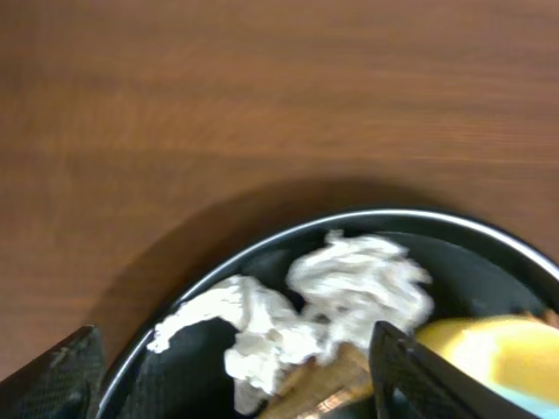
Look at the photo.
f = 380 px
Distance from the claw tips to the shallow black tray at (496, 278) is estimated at two hundred twenty-two millimetres.
